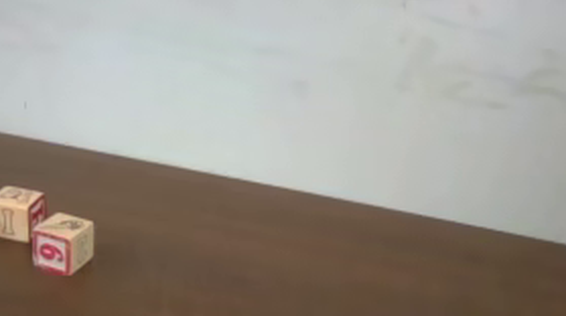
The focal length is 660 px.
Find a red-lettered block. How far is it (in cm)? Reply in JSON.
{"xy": [63, 240], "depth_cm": 44.6}
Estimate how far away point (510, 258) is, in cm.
57.7
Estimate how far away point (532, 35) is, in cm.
54.0
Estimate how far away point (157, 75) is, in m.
0.618
